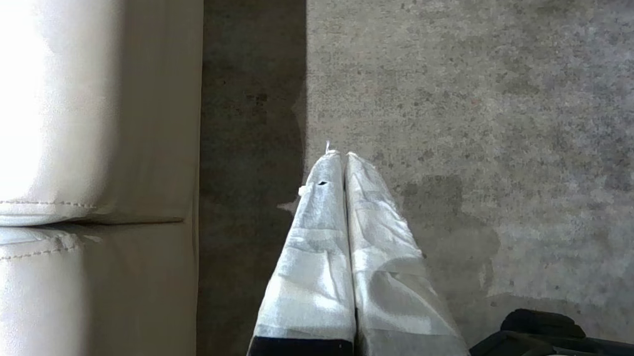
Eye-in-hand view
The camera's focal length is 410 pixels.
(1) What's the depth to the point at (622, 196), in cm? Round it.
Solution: It's roughly 63 cm from the lens.
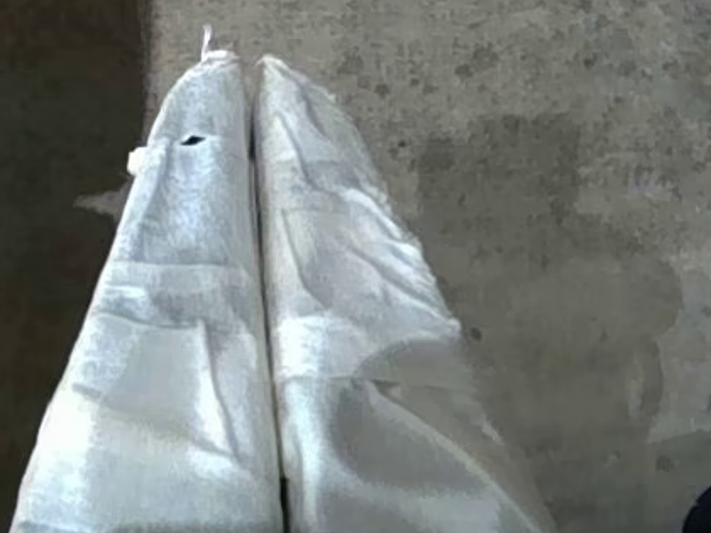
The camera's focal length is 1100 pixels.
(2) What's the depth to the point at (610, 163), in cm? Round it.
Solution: It's roughly 65 cm from the lens.
